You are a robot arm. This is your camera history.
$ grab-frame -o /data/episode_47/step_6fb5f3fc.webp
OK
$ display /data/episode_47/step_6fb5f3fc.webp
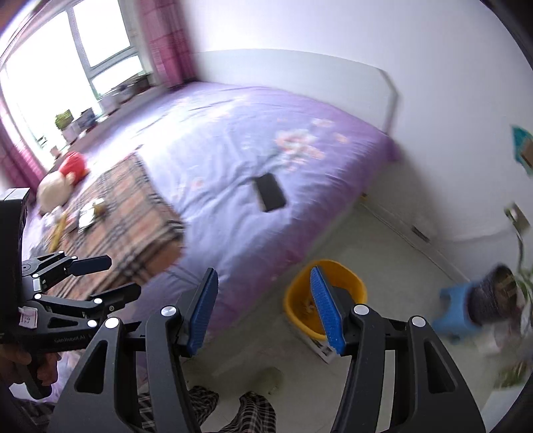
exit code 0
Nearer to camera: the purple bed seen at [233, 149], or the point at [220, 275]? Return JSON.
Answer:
{"estimate": "point at [220, 275]"}
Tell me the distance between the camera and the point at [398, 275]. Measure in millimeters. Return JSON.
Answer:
{"estimate_mm": 874}
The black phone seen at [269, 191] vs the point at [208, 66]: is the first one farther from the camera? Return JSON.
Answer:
{"estimate": false}
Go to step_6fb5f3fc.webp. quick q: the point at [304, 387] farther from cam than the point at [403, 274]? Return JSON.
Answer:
{"estimate": false}
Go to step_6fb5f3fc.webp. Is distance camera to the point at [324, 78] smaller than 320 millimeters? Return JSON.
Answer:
{"estimate": false}
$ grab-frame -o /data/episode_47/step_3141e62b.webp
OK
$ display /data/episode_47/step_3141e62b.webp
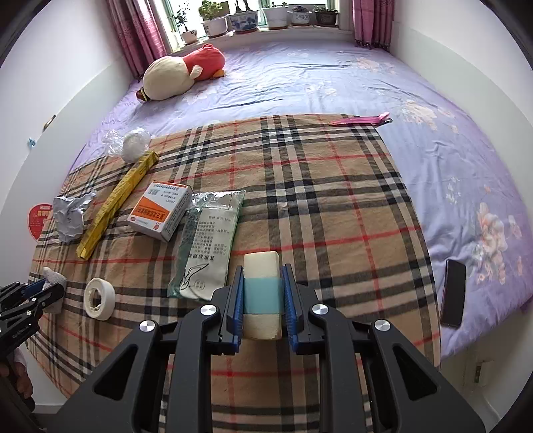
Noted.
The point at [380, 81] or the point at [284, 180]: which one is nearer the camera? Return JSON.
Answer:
{"estimate": "point at [284, 180]"}
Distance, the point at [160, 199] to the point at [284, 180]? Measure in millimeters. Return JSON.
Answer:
{"estimate_mm": 112}
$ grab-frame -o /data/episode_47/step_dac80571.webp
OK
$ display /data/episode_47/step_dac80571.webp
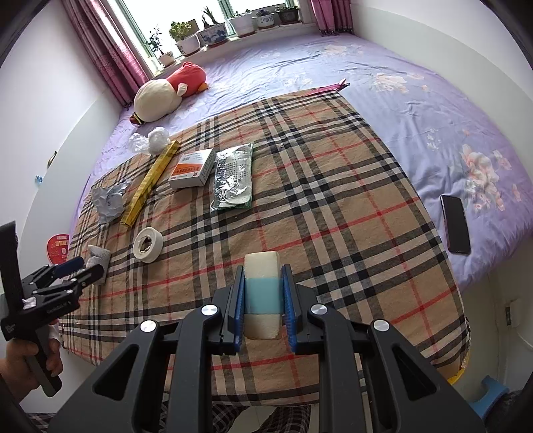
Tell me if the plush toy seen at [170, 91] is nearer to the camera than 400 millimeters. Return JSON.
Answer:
{"estimate": false}
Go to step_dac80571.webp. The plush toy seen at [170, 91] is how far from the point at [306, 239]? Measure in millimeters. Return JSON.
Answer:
{"estimate_mm": 1222}
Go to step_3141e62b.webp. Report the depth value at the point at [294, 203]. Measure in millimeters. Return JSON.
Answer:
{"estimate_mm": 163}
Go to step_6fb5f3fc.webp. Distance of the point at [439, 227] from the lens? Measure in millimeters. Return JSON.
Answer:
{"estimate_mm": 754}
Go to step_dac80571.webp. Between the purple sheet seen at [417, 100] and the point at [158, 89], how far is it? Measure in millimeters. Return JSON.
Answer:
{"estimate_mm": 1298}
